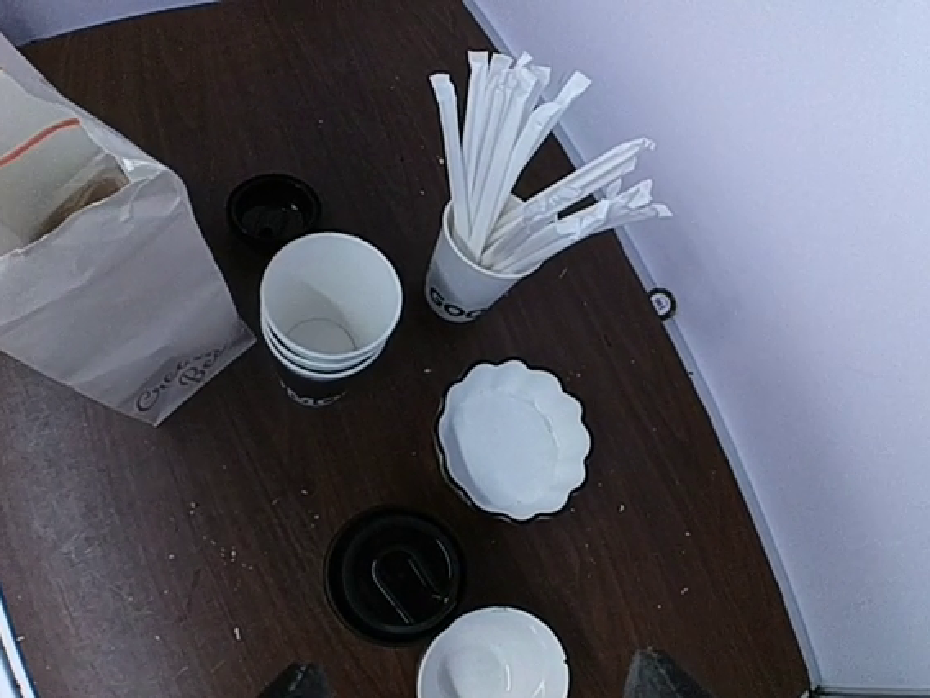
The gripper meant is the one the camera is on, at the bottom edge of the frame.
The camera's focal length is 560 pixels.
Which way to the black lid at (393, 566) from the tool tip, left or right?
left
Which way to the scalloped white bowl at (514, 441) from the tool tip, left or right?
right
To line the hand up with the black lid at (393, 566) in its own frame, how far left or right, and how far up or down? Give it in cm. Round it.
left: 5, down: 13
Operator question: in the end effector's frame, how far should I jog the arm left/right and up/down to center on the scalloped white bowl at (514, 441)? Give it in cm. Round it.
right: 4, down: 15
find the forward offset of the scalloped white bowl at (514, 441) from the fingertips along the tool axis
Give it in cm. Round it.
37
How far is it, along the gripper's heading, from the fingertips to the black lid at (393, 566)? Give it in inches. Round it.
7
